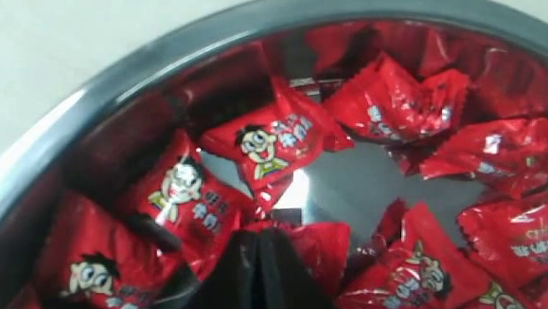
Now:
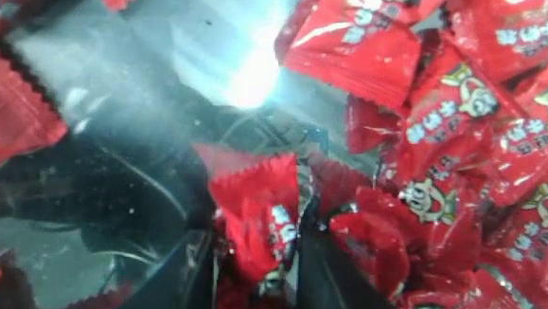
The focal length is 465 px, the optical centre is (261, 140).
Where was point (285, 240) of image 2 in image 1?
out of view
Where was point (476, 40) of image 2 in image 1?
[496, 253]
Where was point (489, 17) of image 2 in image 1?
[502, 237]
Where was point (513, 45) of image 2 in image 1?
[528, 257]
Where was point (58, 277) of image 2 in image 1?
out of view
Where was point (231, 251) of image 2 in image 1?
out of view
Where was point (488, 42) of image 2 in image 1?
[506, 254]
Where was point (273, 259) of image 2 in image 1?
out of view
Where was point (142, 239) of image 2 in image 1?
out of view
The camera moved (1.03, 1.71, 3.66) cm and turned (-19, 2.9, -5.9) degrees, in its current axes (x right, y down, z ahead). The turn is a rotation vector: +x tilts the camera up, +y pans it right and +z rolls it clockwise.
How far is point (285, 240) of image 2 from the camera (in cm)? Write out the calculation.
Same point in image 1: out of view, so can't triangulate
Depth by eye: about 10.6 cm
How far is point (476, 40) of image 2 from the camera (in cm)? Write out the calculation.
Same point in image 1: (496, 253)
Lens distortion: small
Corrected for the turn = (496, 253) rotated by (19, -2.9, 5.9) degrees = (456, 117)
Shift in y = 117 - 40 = 77 px
Pixels from centre = 117 - 140 = -23 px
Depth = (focal length * move down - pixels from centre * move ahead) / shift = (465 * 1.71 - (-23) * 3.66) / 77 = (795.15 - (-84.18)) / 77 = 879.33 / 77 = 11.4 cm
